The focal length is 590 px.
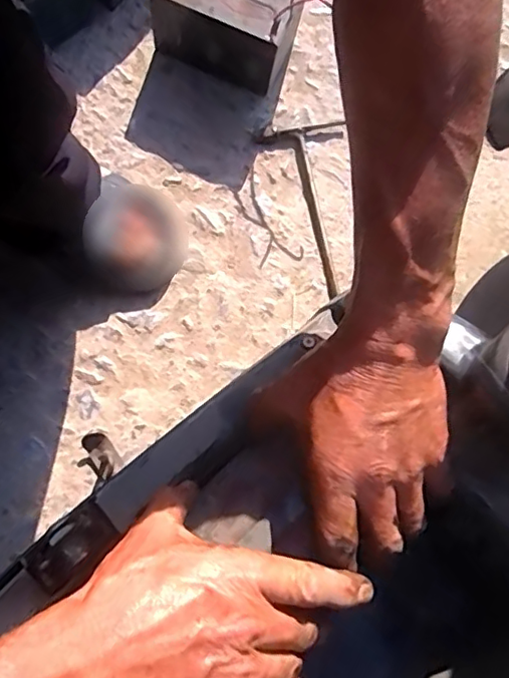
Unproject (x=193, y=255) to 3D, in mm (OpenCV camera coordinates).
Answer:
(-70, -96, 660)

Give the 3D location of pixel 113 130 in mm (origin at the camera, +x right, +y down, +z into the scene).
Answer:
(-166, -246, 673)

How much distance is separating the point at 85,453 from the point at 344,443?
359mm

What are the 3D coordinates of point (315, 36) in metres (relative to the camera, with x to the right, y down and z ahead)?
(0.079, -0.389, 0.724)

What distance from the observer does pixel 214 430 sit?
0.41 meters

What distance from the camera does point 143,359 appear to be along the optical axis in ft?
2.08

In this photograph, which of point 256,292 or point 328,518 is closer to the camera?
point 328,518

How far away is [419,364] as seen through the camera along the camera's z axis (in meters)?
0.34

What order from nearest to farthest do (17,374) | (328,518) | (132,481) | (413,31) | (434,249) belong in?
(413,31), (434,249), (328,518), (132,481), (17,374)

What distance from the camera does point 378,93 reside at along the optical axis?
0.941ft

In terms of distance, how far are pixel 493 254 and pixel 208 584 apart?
21.54 inches

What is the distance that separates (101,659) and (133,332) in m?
0.39

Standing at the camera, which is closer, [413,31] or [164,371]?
[413,31]

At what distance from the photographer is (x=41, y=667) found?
0.27 metres

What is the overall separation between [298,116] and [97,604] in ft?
1.93

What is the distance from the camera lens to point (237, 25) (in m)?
0.60

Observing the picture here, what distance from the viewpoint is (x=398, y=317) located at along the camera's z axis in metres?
0.32

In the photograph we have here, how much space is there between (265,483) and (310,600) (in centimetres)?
8.3

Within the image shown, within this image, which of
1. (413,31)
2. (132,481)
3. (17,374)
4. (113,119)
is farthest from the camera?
(113,119)

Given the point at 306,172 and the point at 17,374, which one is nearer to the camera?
the point at 17,374

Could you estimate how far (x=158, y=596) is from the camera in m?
0.30

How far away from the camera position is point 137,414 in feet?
2.04

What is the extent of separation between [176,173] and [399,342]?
43.7 centimetres
